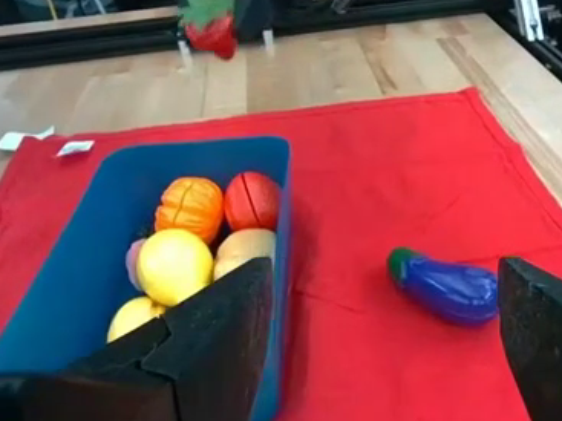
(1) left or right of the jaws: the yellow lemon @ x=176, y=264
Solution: left
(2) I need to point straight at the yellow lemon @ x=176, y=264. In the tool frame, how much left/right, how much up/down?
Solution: 10.5 cm to the left, then 7.7 cm down
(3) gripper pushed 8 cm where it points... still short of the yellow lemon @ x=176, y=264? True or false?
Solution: true
